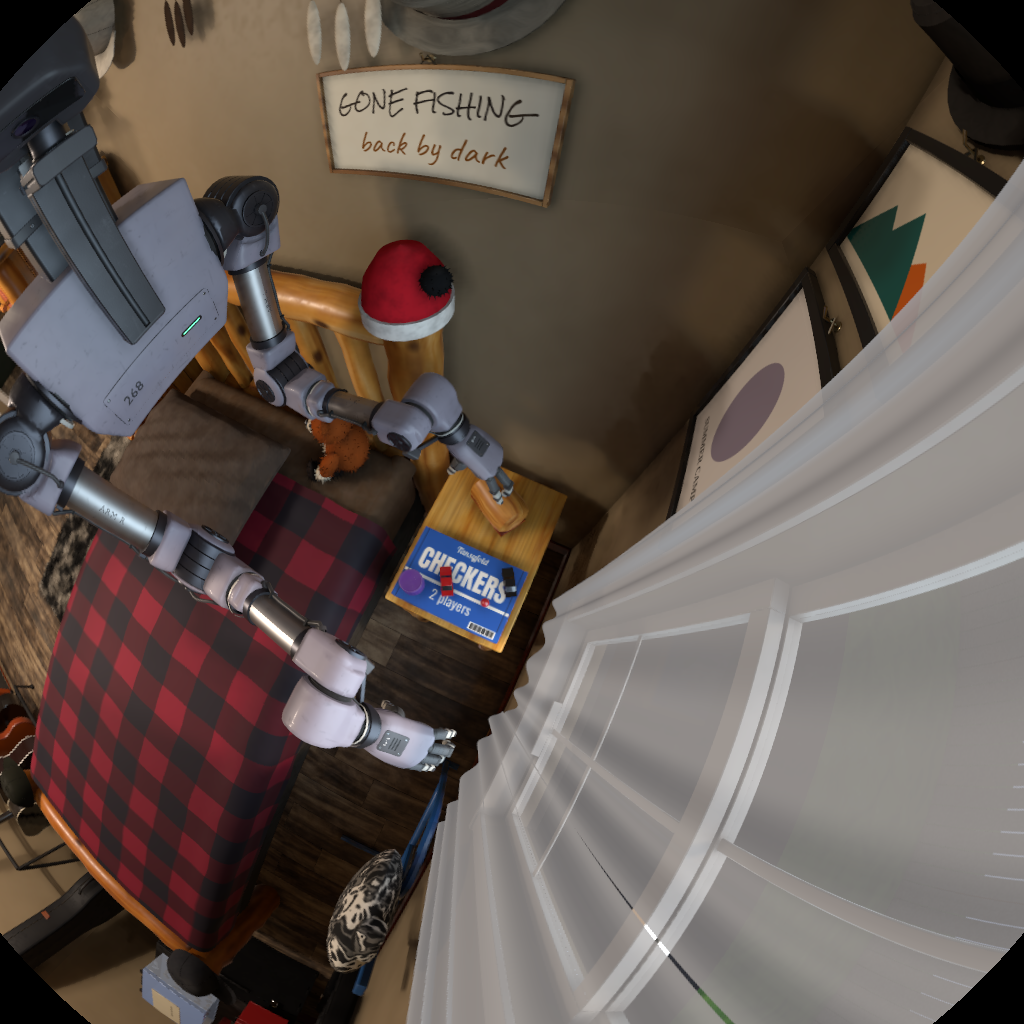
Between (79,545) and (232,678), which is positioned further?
(79,545)

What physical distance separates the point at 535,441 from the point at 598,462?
17.4 centimetres

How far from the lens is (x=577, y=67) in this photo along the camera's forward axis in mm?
249

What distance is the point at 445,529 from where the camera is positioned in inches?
40.43

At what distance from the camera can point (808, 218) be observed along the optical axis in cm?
29.7

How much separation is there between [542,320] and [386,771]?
1611 millimetres

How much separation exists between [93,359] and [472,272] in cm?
60.9

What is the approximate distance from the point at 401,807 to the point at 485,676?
671 mm

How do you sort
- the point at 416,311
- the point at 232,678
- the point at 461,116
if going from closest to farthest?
the point at 461,116 → the point at 416,311 → the point at 232,678

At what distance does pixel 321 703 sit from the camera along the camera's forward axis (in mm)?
374

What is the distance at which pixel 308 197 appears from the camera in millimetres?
538

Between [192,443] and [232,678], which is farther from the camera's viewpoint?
[192,443]

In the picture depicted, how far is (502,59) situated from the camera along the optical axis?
0.259 metres

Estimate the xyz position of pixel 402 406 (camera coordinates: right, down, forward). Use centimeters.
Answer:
(-17.0, -16.4, 58.9)

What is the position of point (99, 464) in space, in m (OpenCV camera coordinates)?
(-2.617, -0.301, 1.549)

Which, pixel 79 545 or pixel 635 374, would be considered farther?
pixel 79 545

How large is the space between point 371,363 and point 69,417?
26.70 inches

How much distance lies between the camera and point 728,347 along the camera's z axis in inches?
21.23

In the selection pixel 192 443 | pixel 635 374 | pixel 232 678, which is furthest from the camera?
pixel 192 443

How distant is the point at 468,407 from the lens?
1023mm

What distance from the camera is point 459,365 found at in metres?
0.879

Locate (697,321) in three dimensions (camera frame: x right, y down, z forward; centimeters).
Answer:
(28.9, -29.7, 52.8)

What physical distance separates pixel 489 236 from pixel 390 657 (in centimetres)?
145.3
